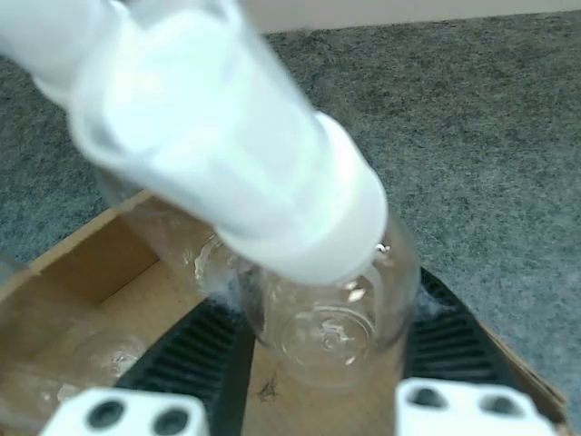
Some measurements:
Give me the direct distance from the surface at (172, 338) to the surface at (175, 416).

2.4 centimetres

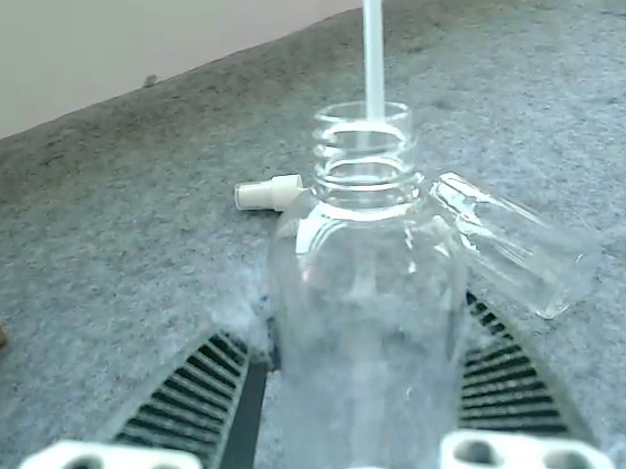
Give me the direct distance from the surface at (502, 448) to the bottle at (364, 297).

3.8 centimetres

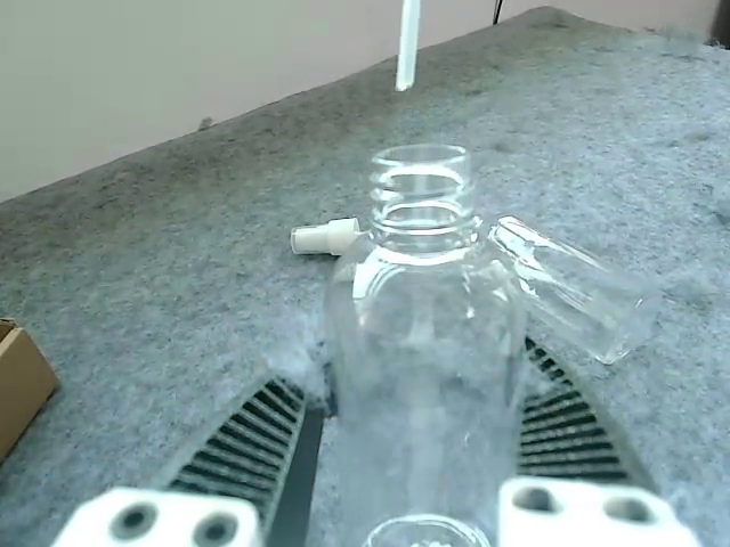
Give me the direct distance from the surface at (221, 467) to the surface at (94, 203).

35.8 centimetres

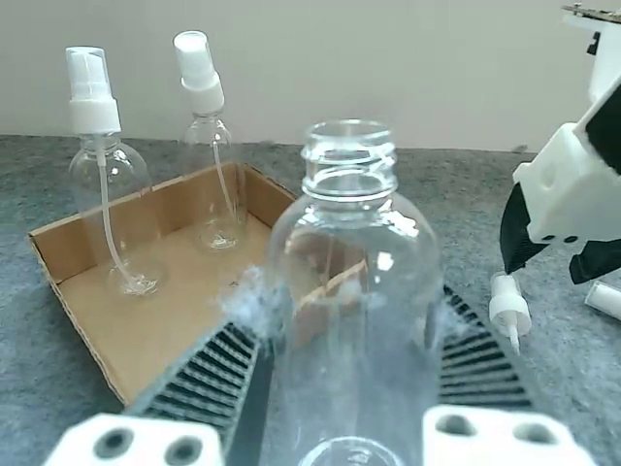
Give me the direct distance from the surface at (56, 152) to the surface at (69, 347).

25.9 centimetres

